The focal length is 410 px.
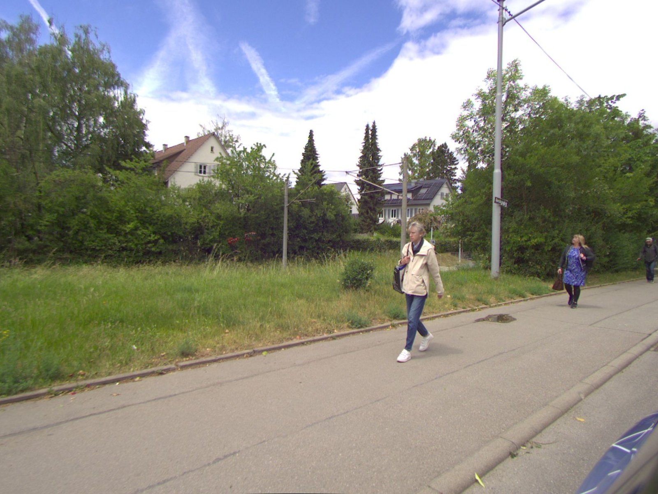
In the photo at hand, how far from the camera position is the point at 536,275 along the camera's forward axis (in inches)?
569

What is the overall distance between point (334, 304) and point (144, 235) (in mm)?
22759

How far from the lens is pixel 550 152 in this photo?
45.3 ft

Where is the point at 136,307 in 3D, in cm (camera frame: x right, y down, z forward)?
(-289, 87, 594)

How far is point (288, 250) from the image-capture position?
34.6m

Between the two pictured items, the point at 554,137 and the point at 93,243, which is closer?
the point at 554,137

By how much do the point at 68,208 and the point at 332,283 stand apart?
74.8 ft

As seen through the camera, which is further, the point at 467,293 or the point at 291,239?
the point at 291,239

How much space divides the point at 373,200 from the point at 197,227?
2930 cm

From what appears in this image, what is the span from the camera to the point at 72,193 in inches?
950

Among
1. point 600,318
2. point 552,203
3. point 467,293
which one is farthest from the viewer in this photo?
point 552,203

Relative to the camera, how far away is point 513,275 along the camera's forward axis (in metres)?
13.9

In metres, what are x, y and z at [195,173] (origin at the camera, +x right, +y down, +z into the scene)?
(-14.41, -7.69, 43.06)

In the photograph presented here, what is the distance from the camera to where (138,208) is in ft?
88.4

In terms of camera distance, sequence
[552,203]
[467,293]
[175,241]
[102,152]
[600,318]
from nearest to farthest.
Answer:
1. [600,318]
2. [467,293]
3. [552,203]
4. [175,241]
5. [102,152]

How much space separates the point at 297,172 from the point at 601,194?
71.0ft

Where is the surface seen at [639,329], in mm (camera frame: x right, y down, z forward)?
(5288, 1363, 7446)

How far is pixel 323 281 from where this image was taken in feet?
31.7

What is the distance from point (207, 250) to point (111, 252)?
6.97 metres

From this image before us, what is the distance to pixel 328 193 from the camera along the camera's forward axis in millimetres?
34945

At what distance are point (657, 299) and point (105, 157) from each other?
115 ft

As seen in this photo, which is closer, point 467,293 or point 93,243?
point 467,293

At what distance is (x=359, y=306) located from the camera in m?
7.62
